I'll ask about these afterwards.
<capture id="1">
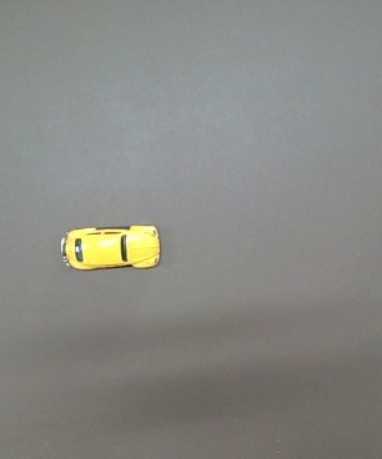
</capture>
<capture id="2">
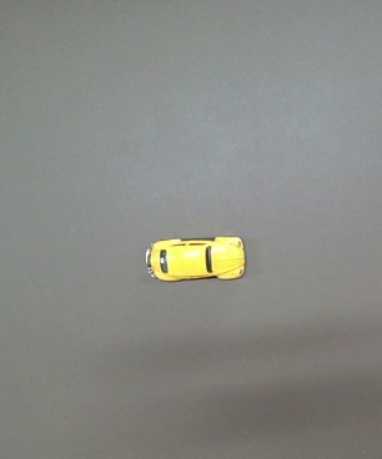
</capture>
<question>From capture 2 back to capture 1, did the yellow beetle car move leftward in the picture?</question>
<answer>Yes.</answer>
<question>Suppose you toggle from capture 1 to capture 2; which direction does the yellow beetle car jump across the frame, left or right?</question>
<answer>Right.</answer>
